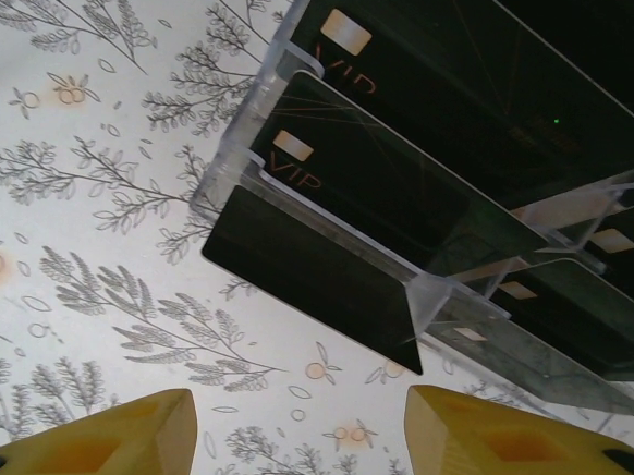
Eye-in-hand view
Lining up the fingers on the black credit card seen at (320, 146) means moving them 0.3 in to the right and 1.8 in up.
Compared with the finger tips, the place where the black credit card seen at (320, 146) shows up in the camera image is higher.
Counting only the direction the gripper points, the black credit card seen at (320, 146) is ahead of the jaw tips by 2.2 in.
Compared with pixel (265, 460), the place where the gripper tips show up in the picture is higher.
